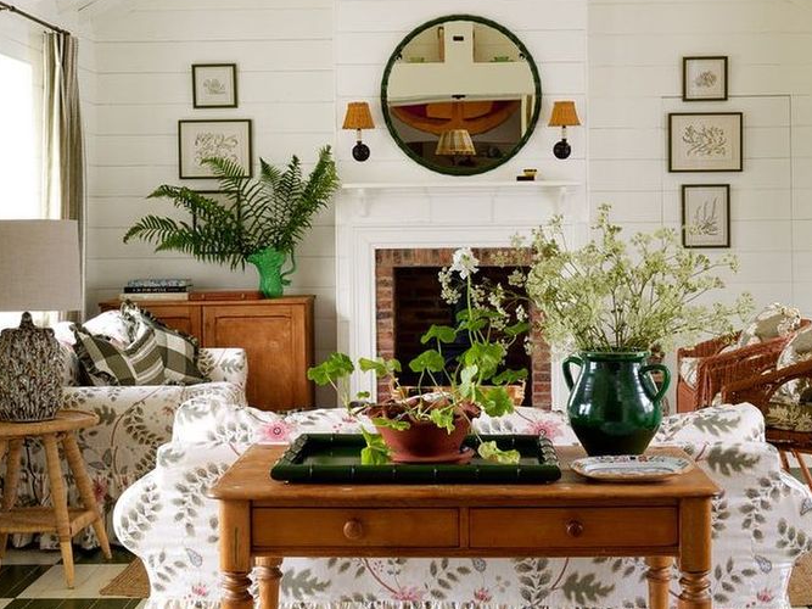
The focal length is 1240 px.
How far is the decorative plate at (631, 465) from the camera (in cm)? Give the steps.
Edges: (574, 472), (692, 463)
True size ≈ 27.5 cm
Apparent size = √((692 - 574)² + (472 - 463)²) = 118 px
Distance from the camera = focal length · true size / apparent size = 1240 · 27.5 / 118 = 289.0 cm
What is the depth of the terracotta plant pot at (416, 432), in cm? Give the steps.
Edges: (369, 417), (476, 416)
True size ≈ 24.8 cm
Apparent size = √((476 - 369)² + (417 - 416)²) = 107 px
Distance from the camera = focal length · true size / apparent size = 1240 · 24.8 / 107 = 287.4 cm
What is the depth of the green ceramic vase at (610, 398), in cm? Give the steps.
Edges: (563, 376), (670, 376)
True size ≈ 26.1 cm
Apparent size = 670 - 563 = 107 px
Distance from the camera = focal length · true size / apparent size = 1240 · 26.1 / 107 = 302.5 cm
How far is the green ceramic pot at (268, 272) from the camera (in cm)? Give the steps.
Edges: (270, 247), (270, 298)
True size ≈ 31.0 cm
Apparent size = 298 - 247 = 51 px
Distance from the camera = focal length · true size / apparent size = 1240 · 31.0 / 51 = 753.7 cm
